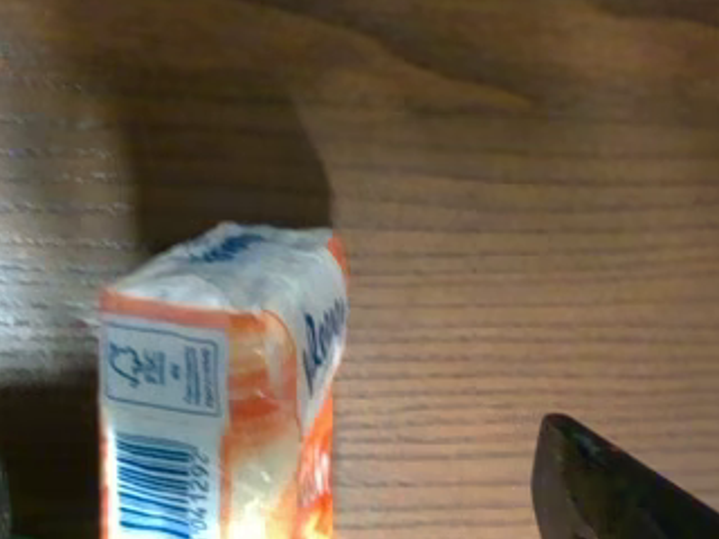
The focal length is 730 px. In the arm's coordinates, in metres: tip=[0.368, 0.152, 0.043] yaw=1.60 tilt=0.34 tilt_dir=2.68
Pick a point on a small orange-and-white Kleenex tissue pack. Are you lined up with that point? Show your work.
Small orange-and-white Kleenex tissue pack: at (223, 320)
Going straight down, the gripper lands at: (252, 492)
Error right in the image: about -0.003 m
Error up in the image: about 0.023 m
Image right, in the arm's axes = (cos(yaw), sin(yaw)) = (cos(1.60), sin(1.60)) = (-0.029, 1.000)
Image up, in the arm's axes = (-sin(yaw), cos(yaw)) = (-1.000, -0.029)
Move = error right * image right + error up * image up = -0.003 * (-0.029, 1.000) + 0.023 * (-1.000, -0.029) = (-0.023, -0.004) m
Goal = tip + move = (0.368, 0.152) + (-0.023, -0.004) = (0.345, 0.148) m
Length of the move = sqrt((-0.023)^2 + (-0.004)^2) = 0.023 m
Lined up (within 0.02 m)? 0.023 >= 0.02, so no
